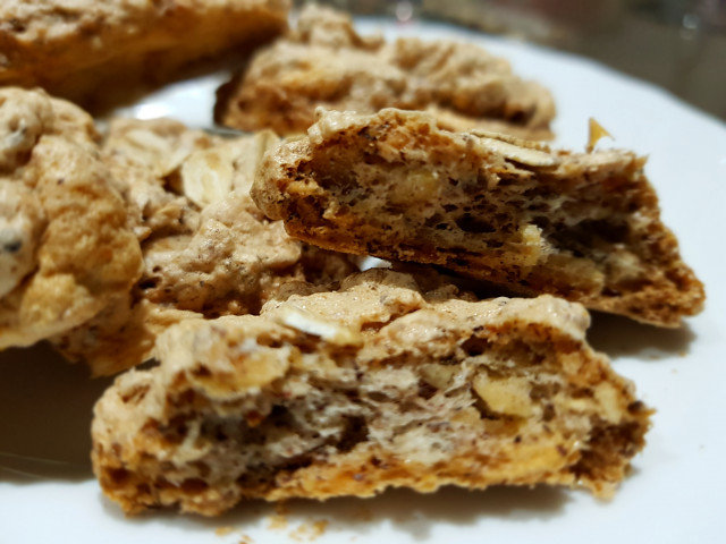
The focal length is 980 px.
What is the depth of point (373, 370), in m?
0.107
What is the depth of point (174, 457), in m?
0.105
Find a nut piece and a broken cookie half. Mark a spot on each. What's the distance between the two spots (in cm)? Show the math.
Nut piece: at (317, 326), depth ≈ 10.5 cm
Broken cookie half: at (369, 400), depth ≈ 10.8 cm
Offset in the image plane ≈ 1.0 cm
Depth offset = 10.8 − 10.5 = 0.3 cm
Distance = √(offset in the image plane² + depth offset²) = √(1.0² + 0.3²) = 1.0 cm
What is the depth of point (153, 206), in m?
0.125
